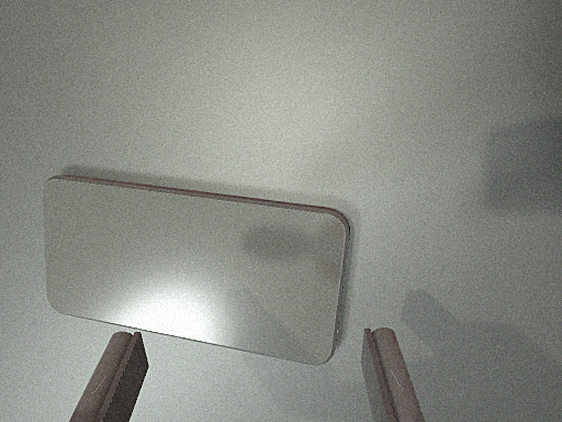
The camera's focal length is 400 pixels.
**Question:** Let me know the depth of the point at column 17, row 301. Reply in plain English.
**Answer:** Looks like 22.0 cm.

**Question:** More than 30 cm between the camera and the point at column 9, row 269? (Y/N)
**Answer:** N

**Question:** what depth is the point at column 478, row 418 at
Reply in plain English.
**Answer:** Approximately 17.6 cm.

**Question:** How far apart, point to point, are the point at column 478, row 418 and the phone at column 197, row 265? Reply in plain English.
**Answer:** Roughly 14.1 cm in a straight line.

